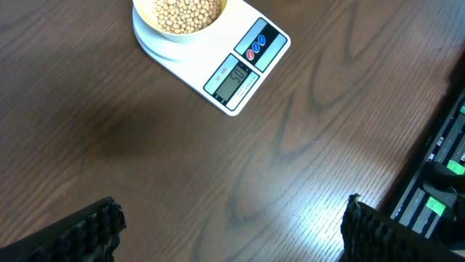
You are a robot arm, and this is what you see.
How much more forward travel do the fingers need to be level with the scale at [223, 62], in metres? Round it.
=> 0.28
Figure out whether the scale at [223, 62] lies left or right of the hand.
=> left
